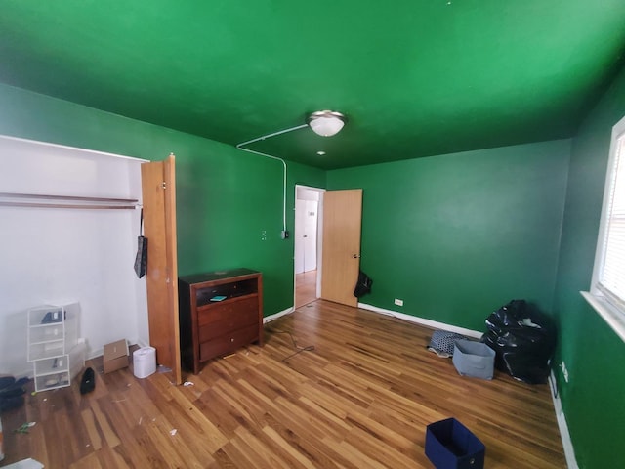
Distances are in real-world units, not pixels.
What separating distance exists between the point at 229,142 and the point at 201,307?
189 cm

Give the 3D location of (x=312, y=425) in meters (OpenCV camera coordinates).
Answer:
(0.00, 1.41, 1.74)

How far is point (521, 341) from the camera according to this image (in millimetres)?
2254

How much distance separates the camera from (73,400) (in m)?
1.90

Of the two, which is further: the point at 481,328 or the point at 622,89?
the point at 481,328

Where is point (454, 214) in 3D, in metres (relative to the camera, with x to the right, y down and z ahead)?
(1.92, -0.27, 3.20)

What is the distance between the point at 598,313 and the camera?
1276 millimetres

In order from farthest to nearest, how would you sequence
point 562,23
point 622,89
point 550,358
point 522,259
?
point 522,259
point 550,358
point 622,89
point 562,23

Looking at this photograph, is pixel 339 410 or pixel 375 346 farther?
pixel 375 346

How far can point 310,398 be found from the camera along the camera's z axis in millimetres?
2008

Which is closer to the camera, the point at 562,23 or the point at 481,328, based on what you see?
the point at 562,23

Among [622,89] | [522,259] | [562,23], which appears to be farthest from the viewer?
[522,259]

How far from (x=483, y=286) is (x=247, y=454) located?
3086mm

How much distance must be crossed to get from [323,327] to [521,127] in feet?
10.3

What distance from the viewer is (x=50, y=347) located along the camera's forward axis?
2.06 metres

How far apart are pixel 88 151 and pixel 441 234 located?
13.2ft

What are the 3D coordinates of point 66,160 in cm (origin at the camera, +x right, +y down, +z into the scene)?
(-221, -66, 213)

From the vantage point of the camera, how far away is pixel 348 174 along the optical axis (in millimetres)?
4148

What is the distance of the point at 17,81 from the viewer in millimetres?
1606

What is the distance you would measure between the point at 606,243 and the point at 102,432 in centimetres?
349

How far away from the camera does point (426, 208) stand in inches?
134

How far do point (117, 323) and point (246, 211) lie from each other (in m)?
1.86

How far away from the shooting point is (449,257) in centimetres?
324
